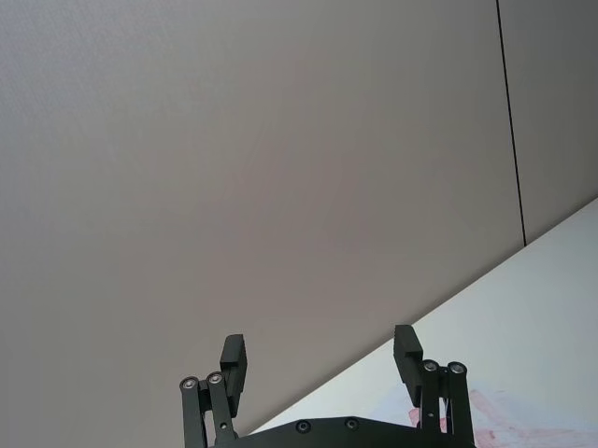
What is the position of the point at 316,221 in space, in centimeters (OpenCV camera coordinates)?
(1.8, -0.4, 37.3)

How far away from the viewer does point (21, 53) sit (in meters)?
0.23

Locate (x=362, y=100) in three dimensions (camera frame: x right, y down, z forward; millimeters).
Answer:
(65, -127, 370)

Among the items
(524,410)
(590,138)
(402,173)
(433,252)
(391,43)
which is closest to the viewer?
(524,410)

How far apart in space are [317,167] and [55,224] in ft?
0.73

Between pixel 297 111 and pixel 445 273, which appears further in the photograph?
pixel 445 273

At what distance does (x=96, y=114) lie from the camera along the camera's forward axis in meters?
0.26

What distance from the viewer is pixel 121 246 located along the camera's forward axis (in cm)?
28.5

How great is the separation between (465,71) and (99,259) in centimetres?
44.2

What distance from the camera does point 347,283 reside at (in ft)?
1.34

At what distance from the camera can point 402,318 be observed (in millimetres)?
465

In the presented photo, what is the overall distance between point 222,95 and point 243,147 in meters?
0.04

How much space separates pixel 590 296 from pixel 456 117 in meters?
0.25

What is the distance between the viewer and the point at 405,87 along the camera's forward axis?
1.300 feet

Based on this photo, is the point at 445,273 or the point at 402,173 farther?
the point at 445,273

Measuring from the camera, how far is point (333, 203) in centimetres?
37.9

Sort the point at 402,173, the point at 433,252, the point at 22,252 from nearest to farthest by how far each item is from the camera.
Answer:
the point at 22,252
the point at 402,173
the point at 433,252

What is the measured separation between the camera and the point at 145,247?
29.5 centimetres

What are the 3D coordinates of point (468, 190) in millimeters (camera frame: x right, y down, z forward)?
(229, -47, 491)

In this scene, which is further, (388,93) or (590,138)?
(590,138)

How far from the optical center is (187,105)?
290mm

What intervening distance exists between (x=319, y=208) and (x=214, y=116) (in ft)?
0.44

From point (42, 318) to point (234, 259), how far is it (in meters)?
0.15
